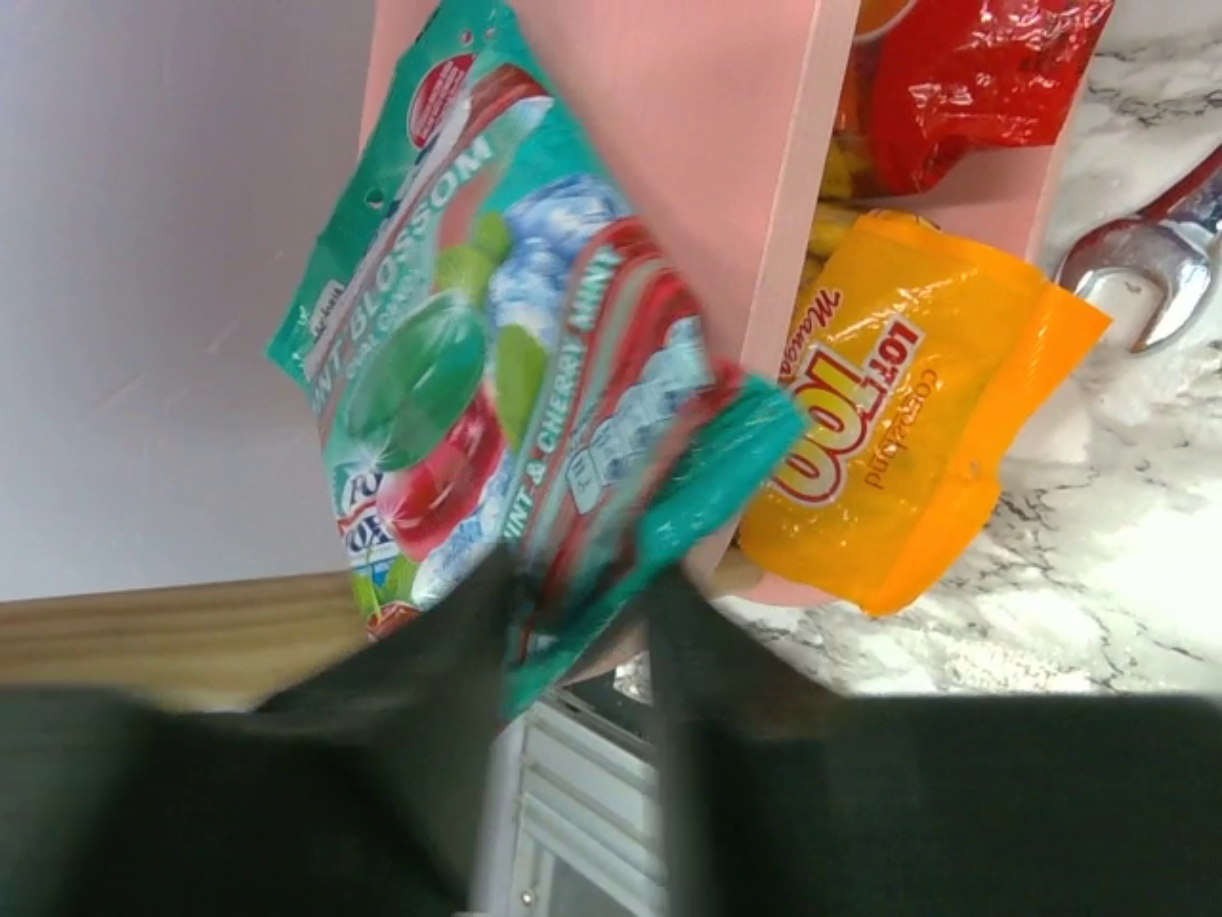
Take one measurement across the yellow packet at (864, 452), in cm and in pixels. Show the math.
Real size ≈ 12.6 cm
Opposite edges: (787, 578), (991, 248)
Apparent size = √((991 − 787)² + (578 − 248)²) = 388 px
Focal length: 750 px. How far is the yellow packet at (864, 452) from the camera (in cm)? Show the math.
Depth = focal length × real size ÷ apparent size = 750 × 12.6 ÷ 388 = 24.4 cm
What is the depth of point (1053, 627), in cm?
28.6
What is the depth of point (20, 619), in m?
0.15
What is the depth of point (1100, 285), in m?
0.27
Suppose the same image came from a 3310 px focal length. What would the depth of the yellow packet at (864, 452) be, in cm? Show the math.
Depth = focal length × real size ÷ apparent size = 3310 × 12.6 ÷ 388 = 107.5 cm
